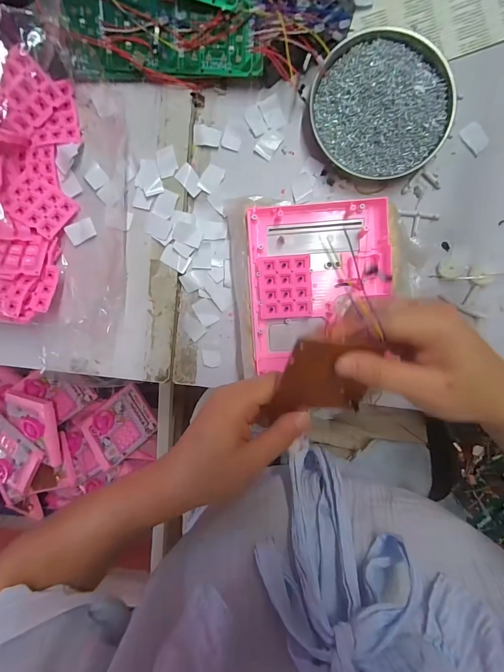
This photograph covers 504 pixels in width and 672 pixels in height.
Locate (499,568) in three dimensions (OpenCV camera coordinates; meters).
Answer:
(0.174, 0.163, 0.219)

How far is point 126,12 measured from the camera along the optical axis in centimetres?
29.5

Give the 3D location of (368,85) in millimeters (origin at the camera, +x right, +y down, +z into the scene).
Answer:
(115, -248, 309)

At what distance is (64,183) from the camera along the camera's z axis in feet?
1.083

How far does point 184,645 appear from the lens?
0.186 meters

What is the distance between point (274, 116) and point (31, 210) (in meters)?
0.267

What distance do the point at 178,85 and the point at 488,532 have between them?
89.1 centimetres

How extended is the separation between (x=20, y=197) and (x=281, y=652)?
427 millimetres

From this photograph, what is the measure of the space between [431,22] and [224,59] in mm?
212

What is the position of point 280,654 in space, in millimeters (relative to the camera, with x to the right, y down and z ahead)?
(16, 179, 175)

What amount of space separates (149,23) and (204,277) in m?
0.240

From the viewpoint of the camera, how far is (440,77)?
304 millimetres

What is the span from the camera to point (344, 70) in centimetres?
30.8

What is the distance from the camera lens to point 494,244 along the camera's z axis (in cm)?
33.2

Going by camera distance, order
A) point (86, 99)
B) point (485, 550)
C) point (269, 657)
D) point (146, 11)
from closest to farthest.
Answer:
1. point (269, 657)
2. point (485, 550)
3. point (146, 11)
4. point (86, 99)

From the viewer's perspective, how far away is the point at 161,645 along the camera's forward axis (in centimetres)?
19.1

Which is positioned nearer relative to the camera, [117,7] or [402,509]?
[402,509]

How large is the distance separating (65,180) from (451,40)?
42.2cm

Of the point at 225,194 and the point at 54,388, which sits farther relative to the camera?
the point at 54,388

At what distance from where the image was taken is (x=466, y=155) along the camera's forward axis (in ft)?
1.071

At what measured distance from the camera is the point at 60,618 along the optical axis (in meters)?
0.225

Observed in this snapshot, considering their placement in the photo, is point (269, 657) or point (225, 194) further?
point (225, 194)

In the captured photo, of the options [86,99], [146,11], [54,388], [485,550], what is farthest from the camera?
[54,388]
